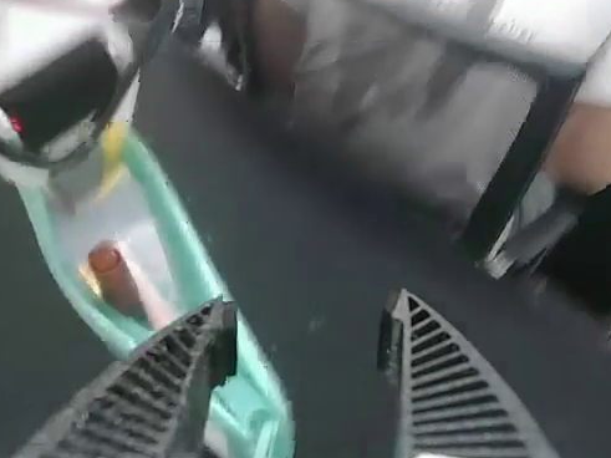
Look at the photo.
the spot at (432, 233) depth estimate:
0.499 m
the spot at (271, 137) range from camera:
0.546 m
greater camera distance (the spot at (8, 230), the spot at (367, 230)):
the spot at (367, 230)
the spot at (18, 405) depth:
0.299 m
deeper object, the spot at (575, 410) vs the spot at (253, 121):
the spot at (253, 121)
